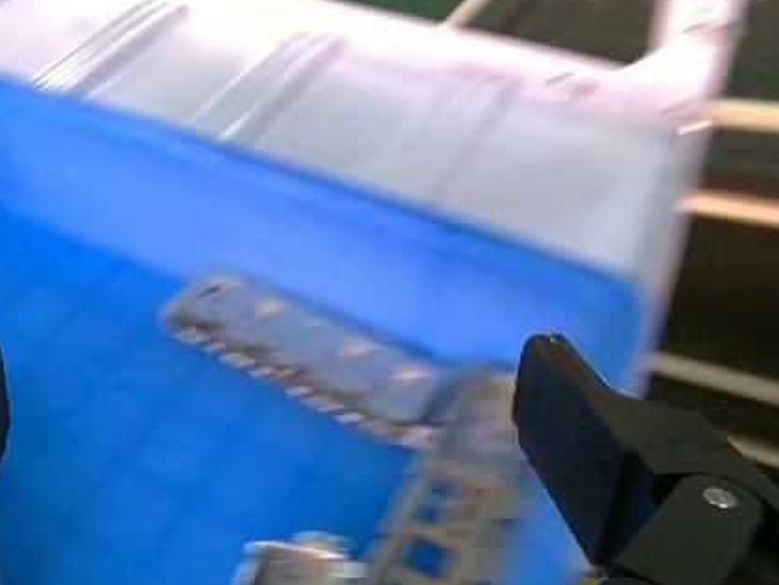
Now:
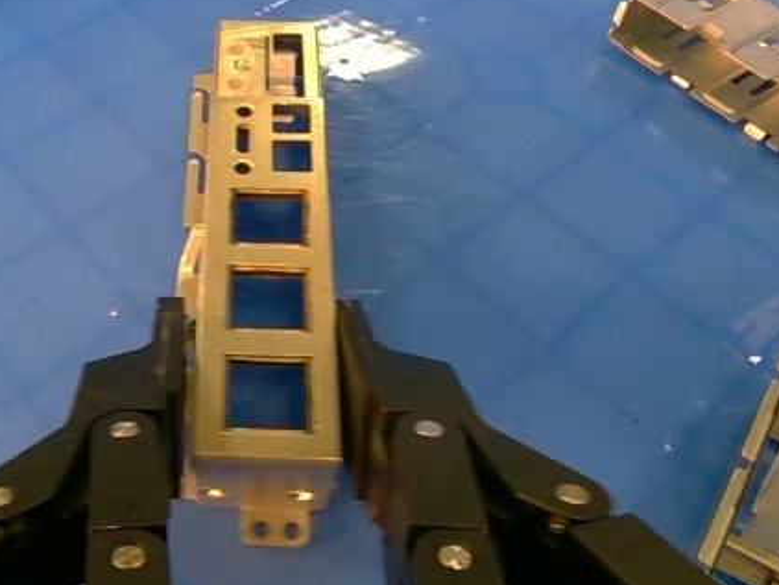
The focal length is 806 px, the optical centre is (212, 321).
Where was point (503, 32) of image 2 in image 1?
[103, 336]
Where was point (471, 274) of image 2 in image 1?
[93, 527]
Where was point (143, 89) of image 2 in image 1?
out of view
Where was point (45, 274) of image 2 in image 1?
out of view
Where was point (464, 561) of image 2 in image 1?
on the gripper
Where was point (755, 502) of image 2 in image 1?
out of view
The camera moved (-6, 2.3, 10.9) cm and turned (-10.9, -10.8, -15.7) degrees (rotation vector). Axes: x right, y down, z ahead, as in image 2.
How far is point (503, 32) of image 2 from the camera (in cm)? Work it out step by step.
Match in image 1: (103, 336)
Lens distortion: small
Corrected for the turn = (103, 336) rotated by (10.9, 10.8, 15.7) degrees = (275, 174)
Shift in x = 275 - 503 = -228 px
Pixels from centre = 275 - 212 = 63 px
Depth = (focal length * move right - pixels from centre * move ahead) / shift = (806 * (-6) - 63 * 10.9) / (-228) = (-4836 - 686.7) / (-228) = -5522.7 / (-228) = 24.2 cm
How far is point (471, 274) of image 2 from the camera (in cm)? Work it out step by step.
Match in image 1: (93, 527)
Lens distortion: small
Corrected for the turn = (93, 527) rotated by (10.9, 10.8, 15.7) degrees = (217, 351)
Shift in x = 217 - 471 = -254 px
Pixels from centre = 217 - 212 = 5 px
Depth = (focal length * move right - pixels from centre * move ahead) / shift = (806 * (-6) - 5 * 10.9) / (-254) = (-4836 - 54.5) / (-254) = -4890.5 / (-254) = 19.3 cm
